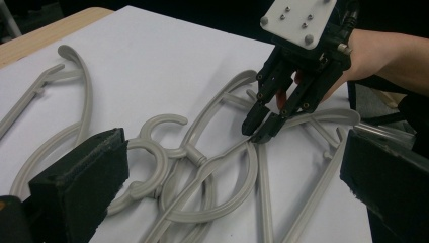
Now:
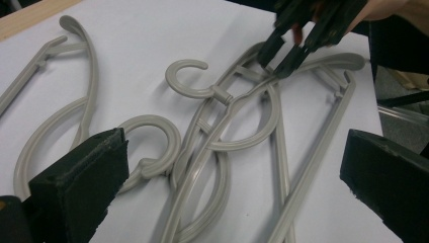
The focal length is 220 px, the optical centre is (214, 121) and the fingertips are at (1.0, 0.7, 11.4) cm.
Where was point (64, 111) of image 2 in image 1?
[59, 135]
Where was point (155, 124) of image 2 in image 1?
[145, 146]
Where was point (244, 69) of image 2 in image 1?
[230, 96]
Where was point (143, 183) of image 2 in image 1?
[132, 206]
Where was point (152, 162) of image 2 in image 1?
[141, 183]
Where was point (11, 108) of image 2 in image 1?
[10, 132]
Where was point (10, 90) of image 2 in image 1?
[10, 115]
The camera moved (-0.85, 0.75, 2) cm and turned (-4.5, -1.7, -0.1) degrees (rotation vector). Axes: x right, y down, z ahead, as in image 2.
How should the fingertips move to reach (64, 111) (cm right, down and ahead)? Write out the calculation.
In image 1: (59, 135)
Lens distortion: small
Corrected for the turn = (59, 135) rotated by (4.5, 1.7, 0.1) degrees = (69, 117)
Shift in y = 117 - 111 = 6 px, too small to triangulate
Estimated depth ≈ 23.1 cm
Right of the camera ≈ -15.9 cm
Down from the camera ≈ -1.0 cm
Offset = (right, down, depth) - fingertips = (-15.9, -1.0, 23.1) - (1.0, 0.7, 11.4) = (-16.9, -1.7, 11.7) cm
Would closing now pinch that exact spot? no
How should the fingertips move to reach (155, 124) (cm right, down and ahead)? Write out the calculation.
In image 1: (145, 146)
Lens distortion: small
Corrected for the turn = (145, 146) rotated by (4.5, 1.7, 0.1) degrees = (152, 128)
Shift in y = 128 - 124 = 4 px, too small to triangulate
Estimated depth ≈ 22.6 cm
Right of the camera = (x - centre x) · depth / focal length = (155 - 214) · 22.6 / 220 = -6.1 cm
Down from the camera = (y - centre y) · depth / focal length = (124 - 121) · 22.6 / 220 = 0.3 cm
Offset = (right, down, depth) - fingertips = (-6.1, 0.3, 22.6) - (1.0, 0.7, 11.4) = (-7.1, -0.4, 11.2) cm
Would closing now pinch that exact spot? no
